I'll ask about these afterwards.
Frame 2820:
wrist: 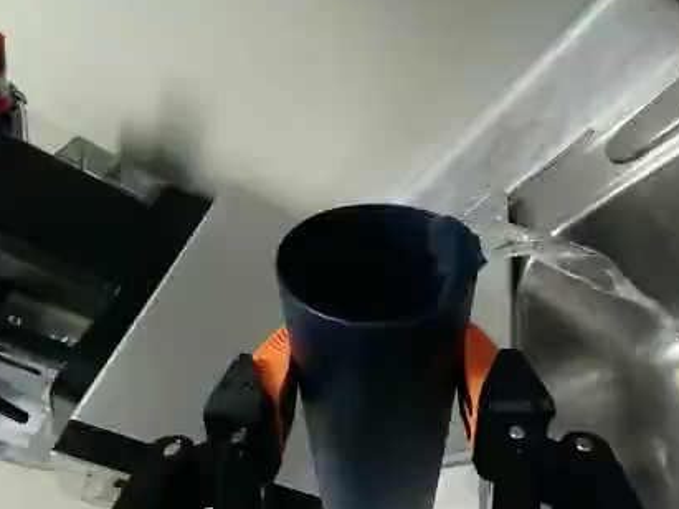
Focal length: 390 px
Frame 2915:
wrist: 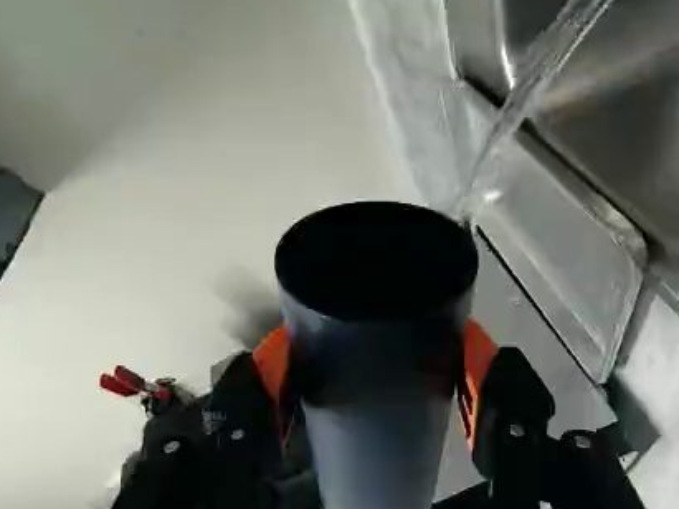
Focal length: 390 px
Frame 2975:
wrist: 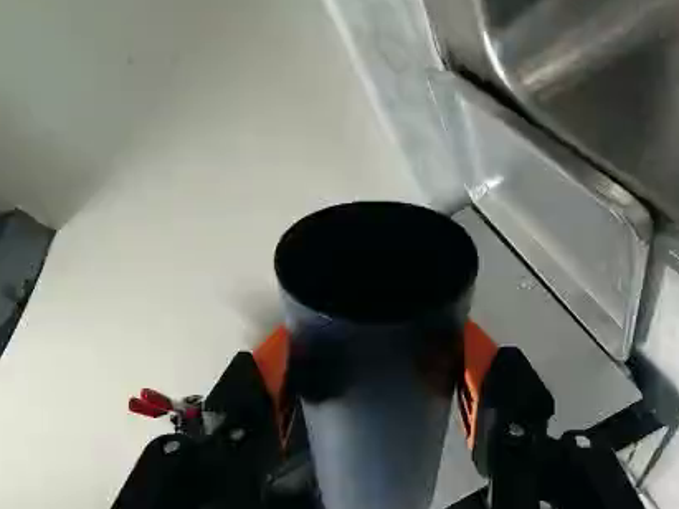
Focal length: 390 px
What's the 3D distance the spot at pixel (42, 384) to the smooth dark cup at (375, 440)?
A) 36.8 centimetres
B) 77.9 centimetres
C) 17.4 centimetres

B

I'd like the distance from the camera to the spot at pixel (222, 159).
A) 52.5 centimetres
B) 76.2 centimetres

A

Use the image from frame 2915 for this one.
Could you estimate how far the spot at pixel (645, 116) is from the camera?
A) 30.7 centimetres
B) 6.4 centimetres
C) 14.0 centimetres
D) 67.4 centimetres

A

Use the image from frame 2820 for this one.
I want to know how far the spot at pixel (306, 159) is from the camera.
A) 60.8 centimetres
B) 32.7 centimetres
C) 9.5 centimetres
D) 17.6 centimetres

A

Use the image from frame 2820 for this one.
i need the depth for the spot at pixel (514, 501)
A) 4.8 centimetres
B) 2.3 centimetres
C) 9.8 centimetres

C

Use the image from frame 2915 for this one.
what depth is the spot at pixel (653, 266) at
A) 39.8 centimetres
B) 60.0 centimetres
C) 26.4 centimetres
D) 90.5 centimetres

C

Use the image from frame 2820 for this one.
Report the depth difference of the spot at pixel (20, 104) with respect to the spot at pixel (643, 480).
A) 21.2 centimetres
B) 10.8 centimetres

A

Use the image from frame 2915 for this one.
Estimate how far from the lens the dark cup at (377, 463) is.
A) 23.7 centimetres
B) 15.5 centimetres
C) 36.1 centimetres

B

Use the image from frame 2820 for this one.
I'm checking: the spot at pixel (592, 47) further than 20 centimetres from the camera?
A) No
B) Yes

B

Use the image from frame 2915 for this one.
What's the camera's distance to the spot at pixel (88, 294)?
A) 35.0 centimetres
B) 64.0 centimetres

B

